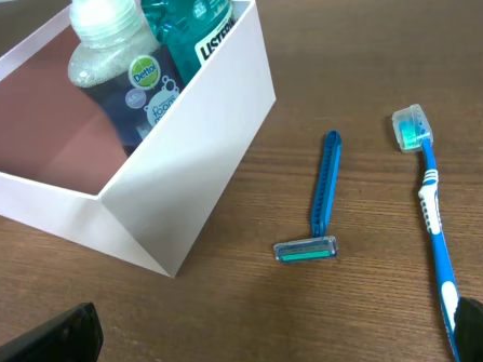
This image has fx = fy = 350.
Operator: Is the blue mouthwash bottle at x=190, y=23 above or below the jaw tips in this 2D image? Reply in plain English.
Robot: In the 2D image, the blue mouthwash bottle at x=190, y=23 is above the jaw tips.
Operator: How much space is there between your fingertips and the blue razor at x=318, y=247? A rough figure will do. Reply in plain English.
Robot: Close to 13 cm.
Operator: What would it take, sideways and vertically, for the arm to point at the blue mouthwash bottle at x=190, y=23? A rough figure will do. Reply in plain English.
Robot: Translate 5 cm left and 8 cm up.
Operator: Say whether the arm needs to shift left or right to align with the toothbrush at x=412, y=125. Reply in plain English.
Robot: Right!
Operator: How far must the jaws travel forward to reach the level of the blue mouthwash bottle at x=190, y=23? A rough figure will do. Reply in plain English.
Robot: About 18 cm, forward only.
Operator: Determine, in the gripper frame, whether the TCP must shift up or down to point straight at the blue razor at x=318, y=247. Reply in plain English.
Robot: Move down.
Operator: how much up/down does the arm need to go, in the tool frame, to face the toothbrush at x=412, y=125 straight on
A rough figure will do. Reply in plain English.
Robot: Target offset 1 cm up.
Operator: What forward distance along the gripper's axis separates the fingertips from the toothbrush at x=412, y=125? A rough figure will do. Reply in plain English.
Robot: Looks like 19 cm.
